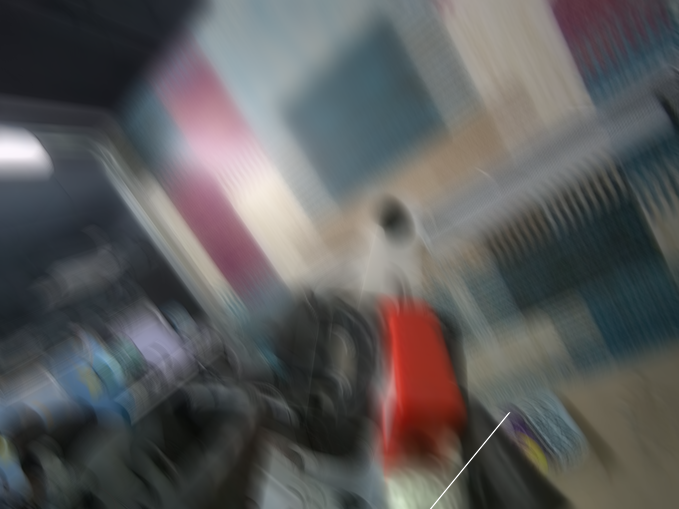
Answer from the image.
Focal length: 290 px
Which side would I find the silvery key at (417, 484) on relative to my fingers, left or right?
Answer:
right
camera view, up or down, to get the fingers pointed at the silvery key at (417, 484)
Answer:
down
